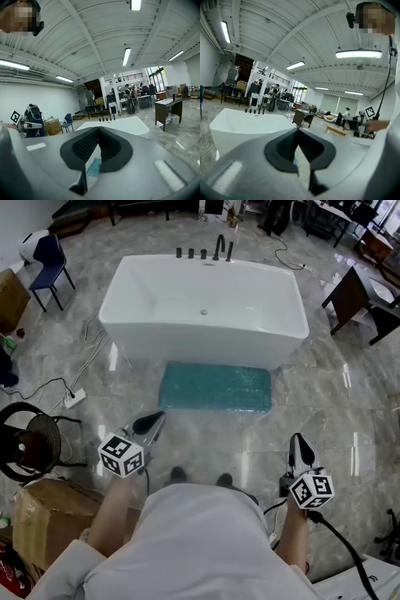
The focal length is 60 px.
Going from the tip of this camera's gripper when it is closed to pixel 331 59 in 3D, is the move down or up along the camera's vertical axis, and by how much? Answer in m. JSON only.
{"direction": "up", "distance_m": 1.900}

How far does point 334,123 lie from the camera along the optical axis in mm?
5996

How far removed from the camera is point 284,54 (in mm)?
2679

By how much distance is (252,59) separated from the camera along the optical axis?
3265mm

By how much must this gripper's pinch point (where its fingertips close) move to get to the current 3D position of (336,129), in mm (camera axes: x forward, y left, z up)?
(2287, -1754, -1344)

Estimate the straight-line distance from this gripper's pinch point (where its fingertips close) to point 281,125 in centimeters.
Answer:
153.5

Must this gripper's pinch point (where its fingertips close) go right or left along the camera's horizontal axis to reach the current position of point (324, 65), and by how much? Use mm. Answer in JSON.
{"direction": "right", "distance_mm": 1383}

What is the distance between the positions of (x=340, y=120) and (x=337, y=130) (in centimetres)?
416.9

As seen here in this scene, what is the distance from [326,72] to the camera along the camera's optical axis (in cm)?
350.4

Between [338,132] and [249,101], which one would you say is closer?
[338,132]

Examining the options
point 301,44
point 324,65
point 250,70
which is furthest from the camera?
point 250,70

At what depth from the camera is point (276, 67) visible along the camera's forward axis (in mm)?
4211

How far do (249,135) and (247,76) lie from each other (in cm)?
626.3

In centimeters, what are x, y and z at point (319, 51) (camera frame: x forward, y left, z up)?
(202.9, -84.8, 201.8)

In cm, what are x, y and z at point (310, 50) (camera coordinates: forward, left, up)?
(211.1, -50.2, 211.5)

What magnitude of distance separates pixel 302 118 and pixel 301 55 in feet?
10.15

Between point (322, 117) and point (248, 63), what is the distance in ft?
31.83

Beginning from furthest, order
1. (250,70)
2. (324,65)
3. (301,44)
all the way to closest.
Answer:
(250,70), (324,65), (301,44)

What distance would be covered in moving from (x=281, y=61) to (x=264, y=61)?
1387 millimetres

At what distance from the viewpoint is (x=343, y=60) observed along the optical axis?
201.2 cm

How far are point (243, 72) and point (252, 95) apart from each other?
3231mm

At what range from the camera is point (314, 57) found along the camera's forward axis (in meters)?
2.45

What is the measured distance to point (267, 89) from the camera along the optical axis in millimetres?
4363

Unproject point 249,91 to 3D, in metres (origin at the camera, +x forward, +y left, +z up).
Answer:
(3.542, 3.814, 0.670)

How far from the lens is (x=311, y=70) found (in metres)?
3.59

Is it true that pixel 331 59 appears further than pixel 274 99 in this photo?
No
